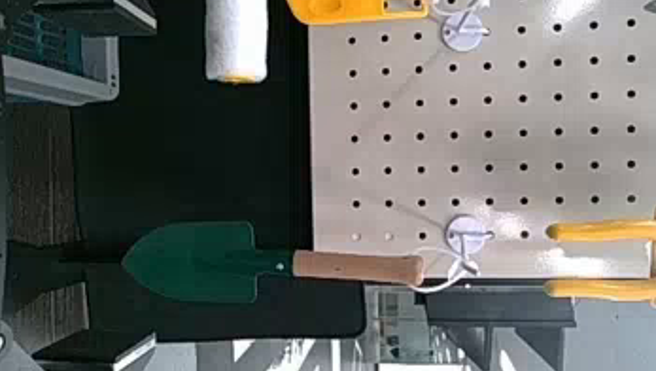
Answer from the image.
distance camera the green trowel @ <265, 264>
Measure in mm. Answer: The camera is separated from the green trowel @ <265, 264> by 289 millimetres.
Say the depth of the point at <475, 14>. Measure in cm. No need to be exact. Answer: Along the camera's viewing axis, the point at <475, 14> is 34 centimetres out.
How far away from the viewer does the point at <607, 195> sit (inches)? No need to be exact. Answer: The camera is separated from the point at <607, 195> by 13 inches.
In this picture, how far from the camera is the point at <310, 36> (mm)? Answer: The camera sees the point at <310, 36> at a depth of 367 millimetres.
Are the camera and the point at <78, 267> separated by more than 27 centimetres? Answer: Yep.
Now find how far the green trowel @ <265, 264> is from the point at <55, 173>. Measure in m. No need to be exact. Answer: A string stretched from the point at <55, 173> to the green trowel @ <265, 264> would measure 0.27 metres.
